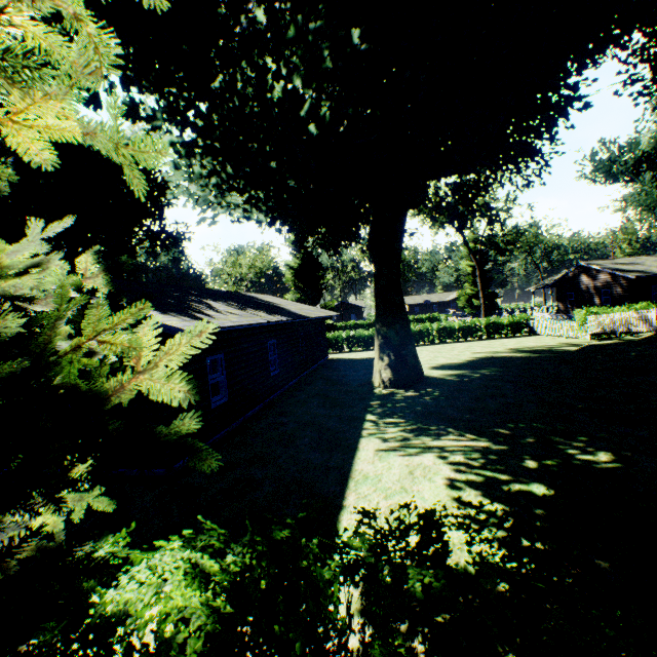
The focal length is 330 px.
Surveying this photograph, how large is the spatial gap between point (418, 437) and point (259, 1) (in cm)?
1055

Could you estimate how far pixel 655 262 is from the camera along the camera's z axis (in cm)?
3272

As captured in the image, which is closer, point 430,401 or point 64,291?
point 64,291

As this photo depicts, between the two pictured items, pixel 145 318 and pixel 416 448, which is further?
pixel 416 448

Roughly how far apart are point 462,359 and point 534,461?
14190mm

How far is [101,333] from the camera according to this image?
5.10ft

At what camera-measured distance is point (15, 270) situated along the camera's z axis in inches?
106

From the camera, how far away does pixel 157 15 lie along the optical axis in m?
6.95

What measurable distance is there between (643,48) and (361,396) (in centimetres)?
2005

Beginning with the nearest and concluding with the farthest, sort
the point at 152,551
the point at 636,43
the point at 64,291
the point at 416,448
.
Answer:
the point at 64,291 → the point at 152,551 → the point at 416,448 → the point at 636,43

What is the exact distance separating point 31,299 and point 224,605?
9.33ft

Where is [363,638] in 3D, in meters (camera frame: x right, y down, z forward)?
(0.29, 2.56, 2.72)

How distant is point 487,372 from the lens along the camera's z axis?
54.5ft

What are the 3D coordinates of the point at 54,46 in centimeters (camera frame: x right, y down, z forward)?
(-117, -120, 140)

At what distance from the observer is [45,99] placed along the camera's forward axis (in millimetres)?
1426

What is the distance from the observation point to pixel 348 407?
12.8 m

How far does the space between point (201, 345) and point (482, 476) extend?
270 inches

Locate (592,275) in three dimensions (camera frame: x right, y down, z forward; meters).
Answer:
(27.86, -5.57, 34.62)

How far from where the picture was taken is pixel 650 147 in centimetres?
2591

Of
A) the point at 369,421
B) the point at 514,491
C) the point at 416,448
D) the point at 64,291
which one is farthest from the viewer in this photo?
the point at 369,421

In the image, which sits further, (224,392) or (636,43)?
(636,43)

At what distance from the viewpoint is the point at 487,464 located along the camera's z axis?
7293mm

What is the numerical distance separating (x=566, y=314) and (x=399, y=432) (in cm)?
3962
